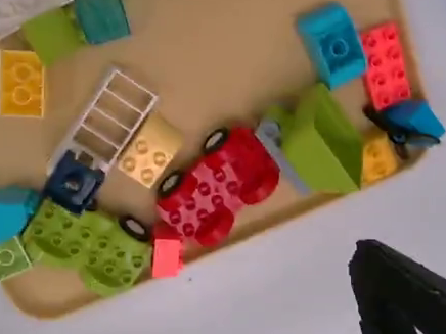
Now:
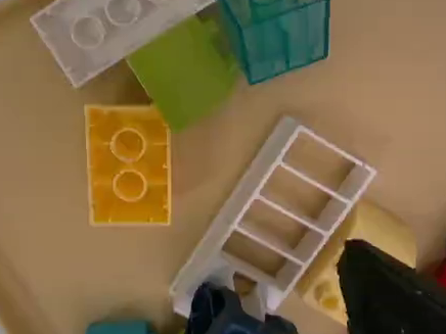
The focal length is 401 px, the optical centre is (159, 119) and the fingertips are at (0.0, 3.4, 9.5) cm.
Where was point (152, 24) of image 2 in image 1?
[38, 10]
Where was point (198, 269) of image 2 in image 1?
[61, 149]
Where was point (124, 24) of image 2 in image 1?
[23, 8]
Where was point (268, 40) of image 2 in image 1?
[97, 23]
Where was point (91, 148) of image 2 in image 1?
[1, 74]
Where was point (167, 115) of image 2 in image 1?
[40, 56]
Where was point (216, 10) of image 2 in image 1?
[73, 5]
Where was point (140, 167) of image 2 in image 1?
[28, 85]
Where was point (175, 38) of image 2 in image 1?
[49, 18]
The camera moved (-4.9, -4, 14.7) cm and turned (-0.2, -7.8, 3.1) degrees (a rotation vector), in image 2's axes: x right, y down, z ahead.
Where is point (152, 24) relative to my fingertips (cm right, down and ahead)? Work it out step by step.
Same point in image 1: (38, 10)
Lens distortion: small
Corrected for the turn = (38, 10) rotated by (0.2, 7.8, -3.1) degrees = (90, 17)
Shift in x = 90 - 152 = -62 px
Pixels from centre = 90 - 159 = -69 px
Depth = (focal length × move right - pixels from centre × move ahead) / shift = (401 × (-4.9) - (-69) × 14.7) / (-62) = (-1964.9 - (-1014.3)) / (-62) = -950.6 / (-62) = 15.3 cm
Right of the camera = (x - centre x) × depth / focal length = (152 - 159) × 15.3 / 401 = -0.3 cm
Down from the camera = (y - centre y) × depth / focal length = (24 - 119) × 15.3 / 401 = -3.6 cm
From the fingertips = (right, down, depth) - fingertips = (-0.3, -3.6, 15.3) - (0.0, 3.4, 9.5) = (-0.3, -7.0, 5.8) cm
Between the fingers? no
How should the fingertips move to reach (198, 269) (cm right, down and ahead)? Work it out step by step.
Same point in image 1: (61, 149)
Lens distortion: small
Corrected for the turn = (61, 149) rotated by (0.2, 7.8, -3.1) degrees = (119, 151)
Shift in y = 151 - 269 = -118 px
Pixels from centre = 151 - 119 = 32 px
Depth = (focal length × move down - pixels from centre × move ahead) / shift = (401 × (-4) - 32 × 14.7) / (-118) = (-1604 - 470.4) / (-118) = -2074.4 / (-118) = 17.6 cm
Right of the camera = (x - centre x) × depth / focal length = (198 - 159) × 17.6 / 401 = 1.7 cm
Down from the camera = (y - centre y) × depth / focal length = (269 - 119) × 17.6 / 401 = 6.6 cm
From the fingertips = (right, down, depth) - fingertips = (1.7, 6.6, 17.6) - (0.0, 3.4, 9.5) = (1.7, 3.2, 8.1) cm
Between the fingers? no
